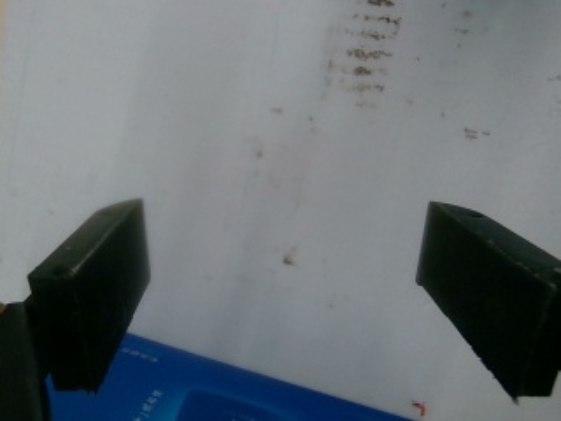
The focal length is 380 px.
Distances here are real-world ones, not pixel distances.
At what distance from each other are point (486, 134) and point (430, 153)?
0.04 meters

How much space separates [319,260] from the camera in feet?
0.87

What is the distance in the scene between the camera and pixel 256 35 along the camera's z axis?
25.7 centimetres

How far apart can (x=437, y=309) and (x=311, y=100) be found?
0.535ft

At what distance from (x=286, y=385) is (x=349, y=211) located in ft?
0.42

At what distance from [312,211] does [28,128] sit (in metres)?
0.22

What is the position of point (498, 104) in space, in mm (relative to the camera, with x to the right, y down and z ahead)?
(138, -68, 254)

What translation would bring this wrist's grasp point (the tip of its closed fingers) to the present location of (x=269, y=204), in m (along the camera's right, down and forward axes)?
(-0.008, -0.012, 0.150)

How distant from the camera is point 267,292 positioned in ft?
0.88

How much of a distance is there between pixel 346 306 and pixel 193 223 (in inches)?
4.73

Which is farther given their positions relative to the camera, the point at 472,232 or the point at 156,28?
the point at 156,28

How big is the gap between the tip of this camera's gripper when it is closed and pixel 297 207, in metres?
0.15

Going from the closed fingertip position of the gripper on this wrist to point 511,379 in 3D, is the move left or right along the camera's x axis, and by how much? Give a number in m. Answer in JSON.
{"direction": "right", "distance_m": 0.045}

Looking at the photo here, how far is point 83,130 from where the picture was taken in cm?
26.6

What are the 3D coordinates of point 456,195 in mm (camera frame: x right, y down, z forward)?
(114, -10, 259)

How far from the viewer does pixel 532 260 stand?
0.248ft

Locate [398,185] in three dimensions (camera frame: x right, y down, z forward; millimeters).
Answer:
(77, -17, 260)

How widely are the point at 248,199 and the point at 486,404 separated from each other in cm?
21.1

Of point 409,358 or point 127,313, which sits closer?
point 127,313

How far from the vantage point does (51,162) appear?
0.27 m

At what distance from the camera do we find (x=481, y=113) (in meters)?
0.26

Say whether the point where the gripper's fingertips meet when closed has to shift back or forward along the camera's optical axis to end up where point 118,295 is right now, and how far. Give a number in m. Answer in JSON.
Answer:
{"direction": "back", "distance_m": 0.032}

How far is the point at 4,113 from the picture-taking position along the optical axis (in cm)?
26.8

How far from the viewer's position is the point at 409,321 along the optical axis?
0.27 m

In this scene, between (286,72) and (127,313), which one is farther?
(286,72)
